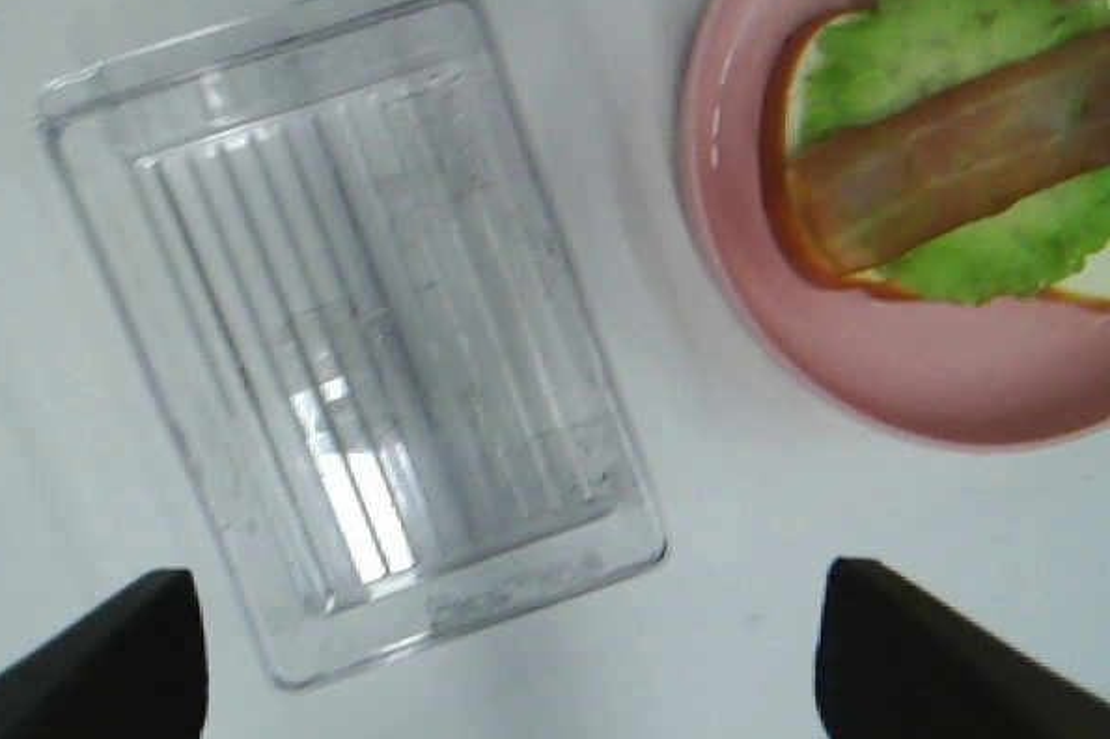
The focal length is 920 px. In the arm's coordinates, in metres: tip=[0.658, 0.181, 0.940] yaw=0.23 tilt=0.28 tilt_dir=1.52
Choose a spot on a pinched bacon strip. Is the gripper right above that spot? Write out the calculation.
Pinched bacon strip: at (879, 189)
Spot straight below the gripper: (452, 419)
Error right in the picture ~ 0.136 m
Error up in the picture ~ 0.080 m
Picture right, in the arm's axes = (cos(yaw), sin(yaw)) = (cos(0.23), sin(0.23)) = (0.974, 0.228)
Picture up, in the arm's axes = (-sin(yaw), cos(yaw)) = (-0.228, 0.974)
Move = error right * picture right + error up * picture up = 0.136 * (0.974, 0.228) + 0.080 * (-0.228, 0.974) = (0.114, 0.109) m
Goal = tip + move = (0.658, 0.181) + (0.114, 0.109) = (0.772, 0.290) m
Distance to move = sqrt(0.114**2 + 0.109**2) = 0.158 m
Lined up (within 0.02 m)? 0.158 >= 0.02, so no
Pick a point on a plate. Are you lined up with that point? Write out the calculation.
Plate: at (1008, 372)
Spot straight below the gripper: (452, 419)
Error right in the picture ~ 0.201 m
Error up in the picture ~ 0.020 m
Picture right, in the arm's axes = (cos(yaw), sin(yaw)) = (cos(0.23), sin(0.23)) = (0.974, 0.228)
Picture up, in the arm's axes = (-sin(yaw), cos(yaw)) = (-0.228, 0.974)
Move = error right * picture right + error up * picture up = 0.201 * (0.974, 0.228) + 0.020 * (-0.228, 0.974) = (0.191, 0.065) m
Goal = tip + move = (0.658, 0.181) + (0.191, 0.065) = (0.849, 0.246) m
Distance to move = sqrt(0.191**2 + 0.065**2) = 0.202 m
Lined up (within 0.02 m)? 0.202 >= 0.02, so no
